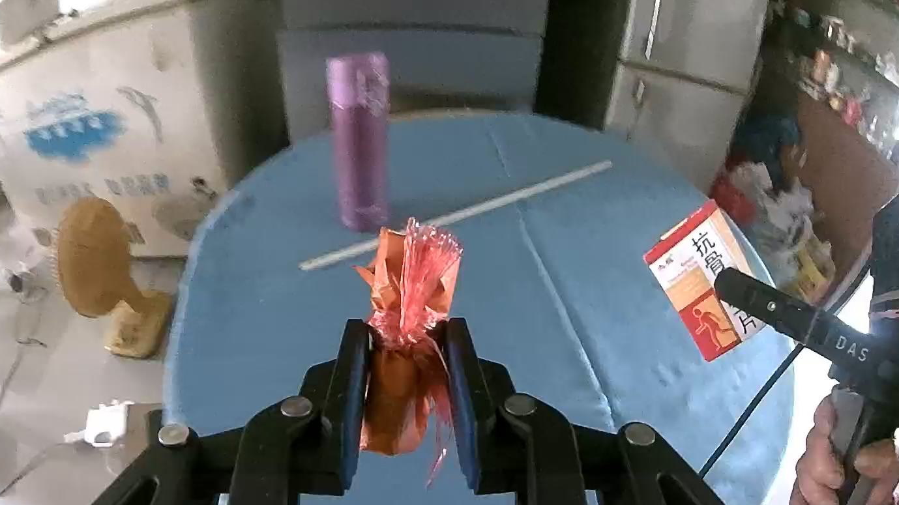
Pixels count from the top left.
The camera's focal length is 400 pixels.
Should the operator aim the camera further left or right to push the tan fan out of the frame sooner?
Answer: Right.
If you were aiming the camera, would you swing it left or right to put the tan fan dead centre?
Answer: Left.
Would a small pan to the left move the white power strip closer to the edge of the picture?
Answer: No.
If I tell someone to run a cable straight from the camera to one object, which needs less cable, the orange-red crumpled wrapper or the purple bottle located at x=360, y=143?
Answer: The orange-red crumpled wrapper.
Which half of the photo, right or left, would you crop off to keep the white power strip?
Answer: Right.
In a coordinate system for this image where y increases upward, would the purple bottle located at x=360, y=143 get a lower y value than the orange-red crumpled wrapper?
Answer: No.
